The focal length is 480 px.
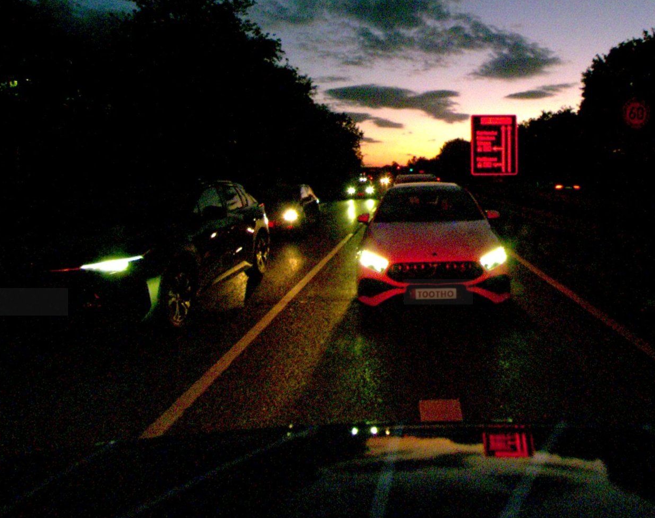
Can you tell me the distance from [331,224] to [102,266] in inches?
515

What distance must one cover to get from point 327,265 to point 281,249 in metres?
2.89

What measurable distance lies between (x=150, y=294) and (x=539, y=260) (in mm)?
6766

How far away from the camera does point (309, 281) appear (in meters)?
8.12

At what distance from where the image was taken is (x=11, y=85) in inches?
1527

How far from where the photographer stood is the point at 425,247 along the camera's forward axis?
5493 mm

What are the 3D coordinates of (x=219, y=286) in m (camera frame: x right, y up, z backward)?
(-1.33, -0.32, -6.57)

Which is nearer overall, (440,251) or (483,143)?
(440,251)

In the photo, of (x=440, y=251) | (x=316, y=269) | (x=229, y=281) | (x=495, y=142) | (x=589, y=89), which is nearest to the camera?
(x=440, y=251)

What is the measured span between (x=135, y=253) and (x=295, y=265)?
190 inches

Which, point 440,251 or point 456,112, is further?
point 456,112

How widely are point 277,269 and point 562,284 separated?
508cm

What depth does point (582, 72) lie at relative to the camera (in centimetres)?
3536

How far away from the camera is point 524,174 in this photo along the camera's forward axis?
6849cm

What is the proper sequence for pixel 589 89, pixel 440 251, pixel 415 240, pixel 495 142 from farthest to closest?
1. pixel 589 89
2. pixel 495 142
3. pixel 415 240
4. pixel 440 251

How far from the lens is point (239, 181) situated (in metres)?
37.6

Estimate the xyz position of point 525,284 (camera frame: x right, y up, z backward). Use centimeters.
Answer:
(303, -41, -708)

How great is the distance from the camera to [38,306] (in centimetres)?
462

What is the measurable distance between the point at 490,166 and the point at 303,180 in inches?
1640

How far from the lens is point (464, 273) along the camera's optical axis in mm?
4895

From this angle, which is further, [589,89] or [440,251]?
[589,89]

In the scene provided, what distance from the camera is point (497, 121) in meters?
24.2

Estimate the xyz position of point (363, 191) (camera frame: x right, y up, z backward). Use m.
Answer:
(2.89, 5.15, -36.99)
